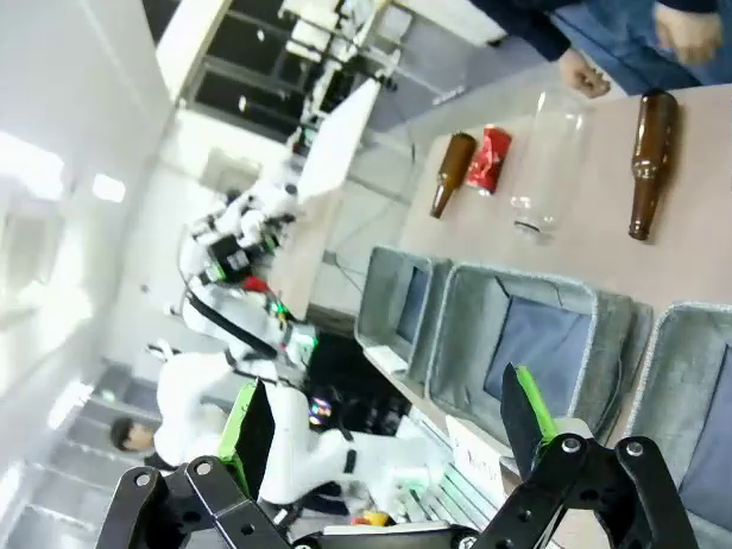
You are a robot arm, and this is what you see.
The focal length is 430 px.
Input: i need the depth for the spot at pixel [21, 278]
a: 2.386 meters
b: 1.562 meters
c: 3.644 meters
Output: a
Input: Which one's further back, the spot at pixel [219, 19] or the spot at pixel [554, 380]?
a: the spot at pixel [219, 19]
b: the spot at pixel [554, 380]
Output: a
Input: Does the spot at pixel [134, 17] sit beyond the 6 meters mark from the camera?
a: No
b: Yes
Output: a
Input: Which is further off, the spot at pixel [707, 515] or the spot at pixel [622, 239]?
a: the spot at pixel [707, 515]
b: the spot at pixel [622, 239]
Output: b
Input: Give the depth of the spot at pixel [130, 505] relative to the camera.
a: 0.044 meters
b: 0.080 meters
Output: b
